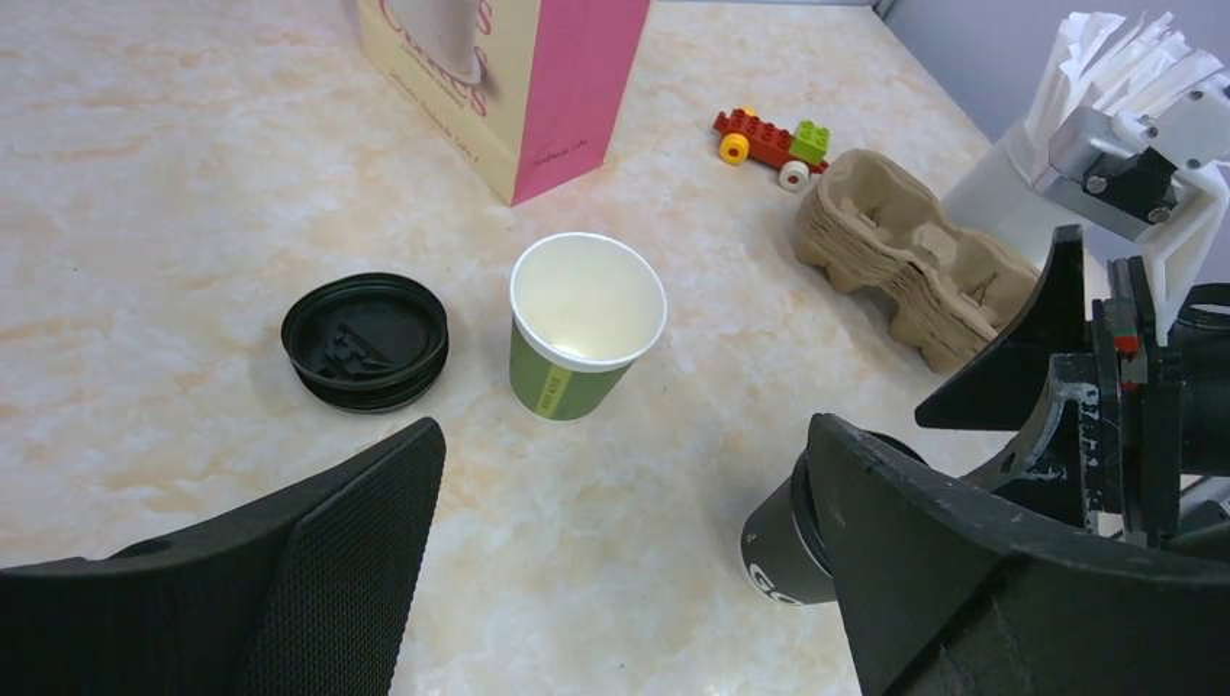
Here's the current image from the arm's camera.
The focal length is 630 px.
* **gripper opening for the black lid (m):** 0.090
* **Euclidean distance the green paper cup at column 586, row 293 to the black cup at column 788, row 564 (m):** 0.195
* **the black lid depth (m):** 0.388
